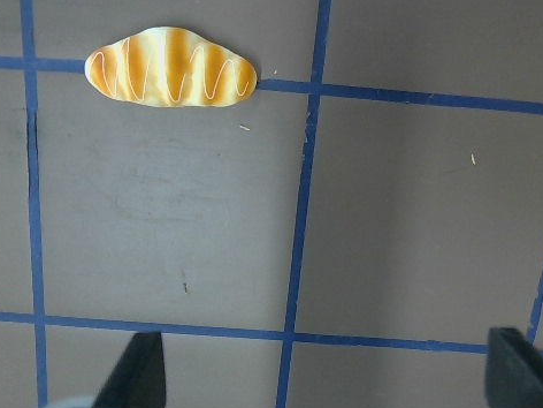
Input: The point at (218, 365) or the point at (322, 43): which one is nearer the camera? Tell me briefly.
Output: The point at (322, 43), it seems.
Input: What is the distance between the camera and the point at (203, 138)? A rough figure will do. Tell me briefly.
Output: Estimated at 47 cm.
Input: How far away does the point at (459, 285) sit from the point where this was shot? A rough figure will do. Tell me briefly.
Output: Roughly 51 cm from the viewpoint.
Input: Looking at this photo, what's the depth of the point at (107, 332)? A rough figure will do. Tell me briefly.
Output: I'd estimate 52 cm.
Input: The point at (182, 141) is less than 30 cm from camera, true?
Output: No.
